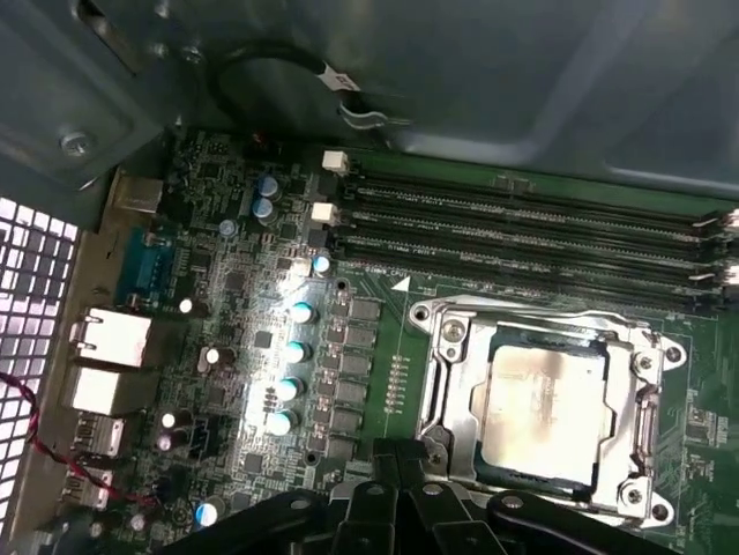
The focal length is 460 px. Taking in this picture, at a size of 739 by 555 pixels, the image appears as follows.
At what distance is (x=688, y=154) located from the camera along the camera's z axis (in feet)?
0.510

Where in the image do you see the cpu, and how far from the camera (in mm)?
[543, 399], 164 mm

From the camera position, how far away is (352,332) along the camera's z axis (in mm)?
173

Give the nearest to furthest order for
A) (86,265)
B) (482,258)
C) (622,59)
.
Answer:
(622,59), (86,265), (482,258)

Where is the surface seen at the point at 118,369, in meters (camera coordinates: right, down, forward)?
(-0.085, 0.029, 0.156)

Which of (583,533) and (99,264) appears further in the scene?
(99,264)

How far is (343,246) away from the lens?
6.68 inches

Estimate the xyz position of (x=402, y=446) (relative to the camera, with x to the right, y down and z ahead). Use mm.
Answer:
(11, 53, 150)

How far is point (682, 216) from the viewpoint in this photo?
174 millimetres

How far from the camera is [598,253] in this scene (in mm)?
176

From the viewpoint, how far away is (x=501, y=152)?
180 millimetres

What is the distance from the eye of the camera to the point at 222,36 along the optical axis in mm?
134

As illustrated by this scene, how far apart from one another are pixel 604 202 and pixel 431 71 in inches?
3.53

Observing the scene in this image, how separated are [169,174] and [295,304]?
0.078 m

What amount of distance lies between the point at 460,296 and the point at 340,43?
9.8cm

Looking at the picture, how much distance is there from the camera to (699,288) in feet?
0.552

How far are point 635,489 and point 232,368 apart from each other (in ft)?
0.506

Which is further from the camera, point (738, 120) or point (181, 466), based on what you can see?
point (181, 466)
